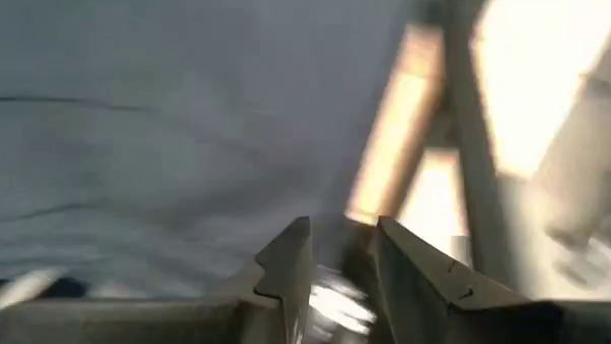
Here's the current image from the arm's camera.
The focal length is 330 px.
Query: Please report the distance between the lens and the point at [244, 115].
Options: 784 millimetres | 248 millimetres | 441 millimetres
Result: 248 millimetres
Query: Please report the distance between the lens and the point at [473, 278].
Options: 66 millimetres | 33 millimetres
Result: 66 millimetres
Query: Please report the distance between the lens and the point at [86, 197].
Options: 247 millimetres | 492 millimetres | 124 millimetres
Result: 247 millimetres
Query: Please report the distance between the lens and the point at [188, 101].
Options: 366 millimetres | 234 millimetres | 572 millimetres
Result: 234 millimetres
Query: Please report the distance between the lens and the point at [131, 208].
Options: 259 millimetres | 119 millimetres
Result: 259 millimetres
